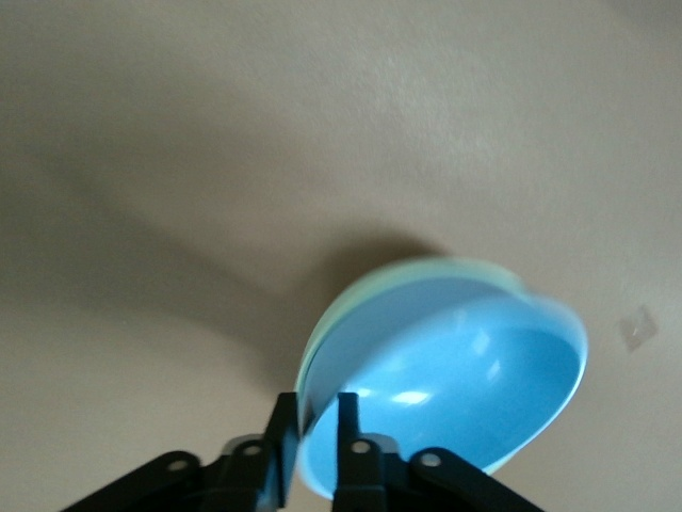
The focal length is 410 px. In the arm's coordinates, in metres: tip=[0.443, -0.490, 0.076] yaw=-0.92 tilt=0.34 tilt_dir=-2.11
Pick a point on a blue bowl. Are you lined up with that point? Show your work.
Blue bowl: at (468, 388)
Going straight down, the gripper lands at: (318, 414)
Error right in the picture: about 0.090 m
Error up in the picture: about -0.043 m (measured in the arm's xy plane; from this camera angle, the point appears above the landing spot)
Picture right, in the arm's axes = (cos(yaw), sin(yaw)) = (cos(-0.92), sin(-0.92)) = (0.606, -0.796)
Picture up, in the arm's axes = (-sin(yaw), cos(yaw)) = (0.796, 0.606)
Move = error right * picture right + error up * picture up = 0.090 * (0.606, -0.796) + (-0.043) * (0.796, 0.606) = (0.020, -0.098) m
Target = tip + move = (0.443, -0.490) + (0.020, -0.098) = (0.463, -0.588) m
Distance to move = sqrt(0.020^2 + (-0.098)^2) = 0.100 m
Lined up (within 0.02 m)? 0.100 >= 0.02, so no
